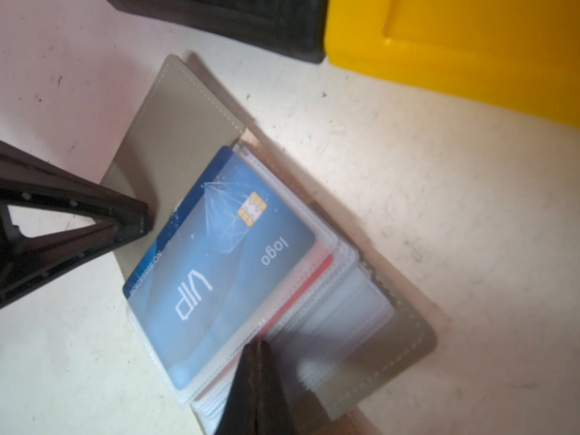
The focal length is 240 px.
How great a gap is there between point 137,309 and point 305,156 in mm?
99

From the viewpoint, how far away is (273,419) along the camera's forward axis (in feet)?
0.198

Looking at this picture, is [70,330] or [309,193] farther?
[70,330]

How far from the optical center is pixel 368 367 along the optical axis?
0.274ft

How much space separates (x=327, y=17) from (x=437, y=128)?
0.162 ft

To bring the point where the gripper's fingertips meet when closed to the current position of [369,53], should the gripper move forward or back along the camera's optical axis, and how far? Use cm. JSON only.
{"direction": "back", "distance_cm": 3.1}

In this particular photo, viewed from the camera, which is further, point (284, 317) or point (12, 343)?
point (12, 343)

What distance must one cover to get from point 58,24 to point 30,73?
4.8 cm

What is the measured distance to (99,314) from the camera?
5.27 inches

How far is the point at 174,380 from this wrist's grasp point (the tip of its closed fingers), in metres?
0.038

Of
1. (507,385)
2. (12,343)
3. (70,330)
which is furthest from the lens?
(12,343)

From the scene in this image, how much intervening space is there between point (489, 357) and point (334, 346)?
0.144 ft

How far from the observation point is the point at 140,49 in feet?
0.443

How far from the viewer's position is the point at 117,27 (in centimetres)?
14.4

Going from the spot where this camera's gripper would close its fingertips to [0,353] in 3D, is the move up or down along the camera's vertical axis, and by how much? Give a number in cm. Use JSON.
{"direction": "down", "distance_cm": 5.6}

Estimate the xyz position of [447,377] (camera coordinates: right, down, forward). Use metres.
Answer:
(0.048, 0.047, 0.083)

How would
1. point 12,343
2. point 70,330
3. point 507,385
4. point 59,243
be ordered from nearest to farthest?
point 507,385
point 59,243
point 70,330
point 12,343

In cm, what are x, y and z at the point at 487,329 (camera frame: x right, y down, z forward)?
(5.7, 3.1, 8.1)

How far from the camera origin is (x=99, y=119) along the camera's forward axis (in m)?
0.145

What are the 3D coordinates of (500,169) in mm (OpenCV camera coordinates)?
(62, -13, 82)

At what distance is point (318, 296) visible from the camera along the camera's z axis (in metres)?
0.084

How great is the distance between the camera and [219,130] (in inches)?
4.24

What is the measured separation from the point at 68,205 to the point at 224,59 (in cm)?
9.3

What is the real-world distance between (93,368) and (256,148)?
0.157 m

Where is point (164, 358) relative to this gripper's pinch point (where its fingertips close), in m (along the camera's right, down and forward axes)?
(-0.040, 0.007, 0.006)

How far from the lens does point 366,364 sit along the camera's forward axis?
8.4 cm
